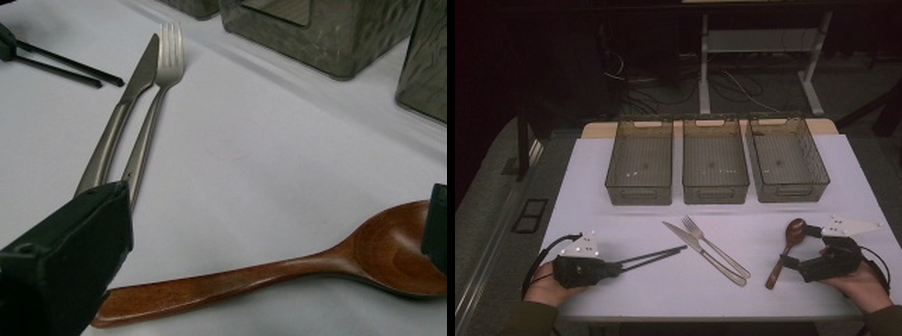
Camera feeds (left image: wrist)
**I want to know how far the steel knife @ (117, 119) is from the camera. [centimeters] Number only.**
23.3

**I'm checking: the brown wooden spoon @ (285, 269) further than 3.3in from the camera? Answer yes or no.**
yes

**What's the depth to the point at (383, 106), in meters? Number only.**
0.192

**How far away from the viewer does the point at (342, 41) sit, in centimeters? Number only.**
20.0

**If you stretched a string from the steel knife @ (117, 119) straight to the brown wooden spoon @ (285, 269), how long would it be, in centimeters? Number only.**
16.8

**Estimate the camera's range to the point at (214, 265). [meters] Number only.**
0.147

